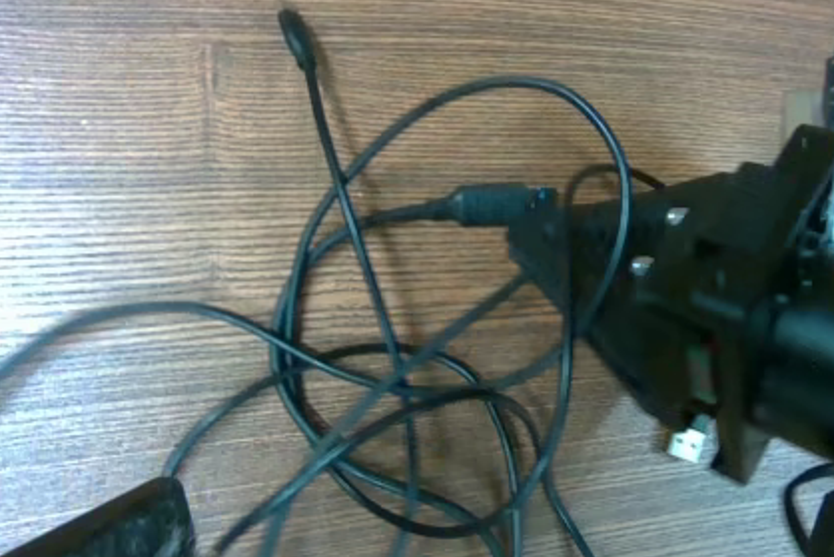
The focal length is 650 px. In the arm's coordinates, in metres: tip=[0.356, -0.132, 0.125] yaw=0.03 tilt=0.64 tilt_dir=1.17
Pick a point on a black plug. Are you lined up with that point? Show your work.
Black plug: pixel (493, 202)
Spot straight below the gripper: (390, 428)
Gap right in the image ≈ 0.034 m
Gap up in the image ≈ 0.081 m
Image right, in the arm's axes = (cos(yaw), sin(yaw)) = (cos(0.03), sin(0.03)) = (1.000, 0.030)
Image up, in the arm's axes = (-sin(yaw), cos(yaw)) = (-0.030, 1.000)
Move = gap right × image right + gap up × image up = 0.034 × (1.000, 0.030) + 0.081 × (-0.030, 1.000) = (0.032, 0.082) m
Goal = tip + move = (0.356, -0.132) + (0.032, 0.082) = (0.388, -0.050) m
Distance to move = √(0.032² + 0.082²) = 0.088 m
Lined up (within 0.02 m)? 0.088 ≥ 0.02, so no
